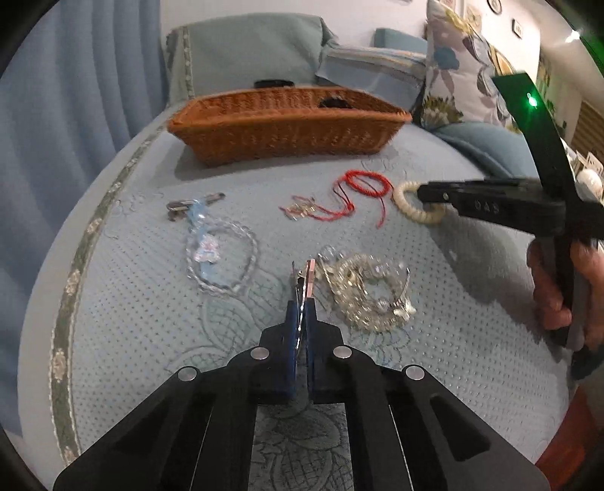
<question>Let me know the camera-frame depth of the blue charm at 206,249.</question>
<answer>approximately 16.2 centimetres</answer>
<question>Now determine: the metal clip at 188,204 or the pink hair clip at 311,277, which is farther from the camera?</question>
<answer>the metal clip</answer>
